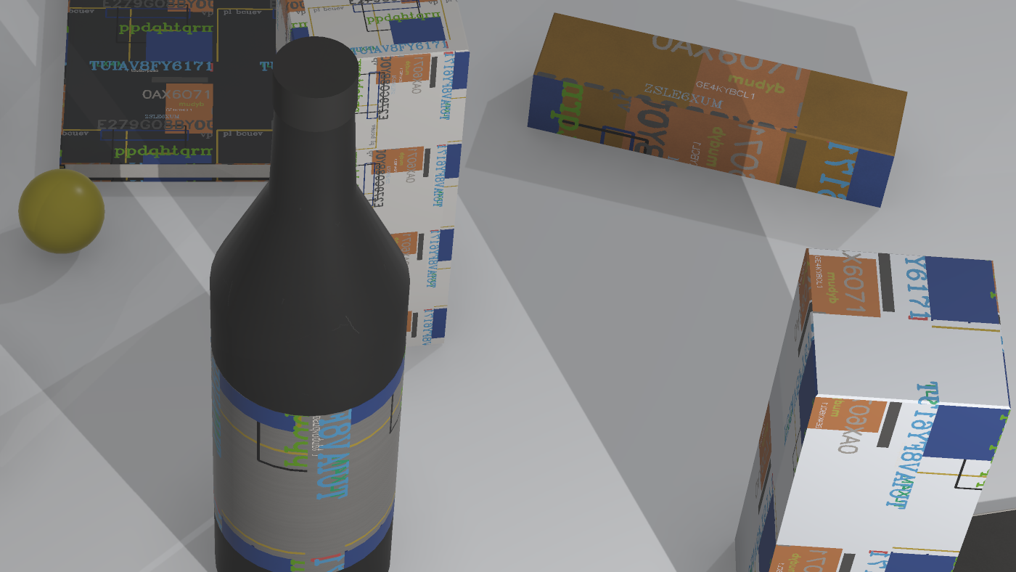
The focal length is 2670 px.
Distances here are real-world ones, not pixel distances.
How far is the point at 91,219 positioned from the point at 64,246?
0.018 m

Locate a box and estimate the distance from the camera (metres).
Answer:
(877, 417), 0.988 metres

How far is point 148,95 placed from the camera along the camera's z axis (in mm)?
1305

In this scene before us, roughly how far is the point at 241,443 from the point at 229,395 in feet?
0.083

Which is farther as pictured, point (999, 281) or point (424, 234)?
point (999, 281)

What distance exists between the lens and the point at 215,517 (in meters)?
1.118

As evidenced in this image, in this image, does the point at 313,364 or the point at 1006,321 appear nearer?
the point at 313,364

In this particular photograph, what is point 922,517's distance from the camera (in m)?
1.036

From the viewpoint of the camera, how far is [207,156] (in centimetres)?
128.2

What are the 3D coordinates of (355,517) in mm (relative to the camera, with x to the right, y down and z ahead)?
(-62, 94, 1080)

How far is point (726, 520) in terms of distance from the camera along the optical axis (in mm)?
1184

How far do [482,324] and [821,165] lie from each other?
0.619 feet

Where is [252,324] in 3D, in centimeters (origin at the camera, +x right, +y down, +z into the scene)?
(-9.5, 1.4, 98.9)

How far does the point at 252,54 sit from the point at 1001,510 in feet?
1.415

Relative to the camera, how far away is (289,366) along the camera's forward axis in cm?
99.4

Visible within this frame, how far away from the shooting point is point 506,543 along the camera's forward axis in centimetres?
116.7

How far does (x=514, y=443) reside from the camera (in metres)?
1.203

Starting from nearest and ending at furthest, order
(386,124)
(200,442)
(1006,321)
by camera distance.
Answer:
(386,124)
(200,442)
(1006,321)
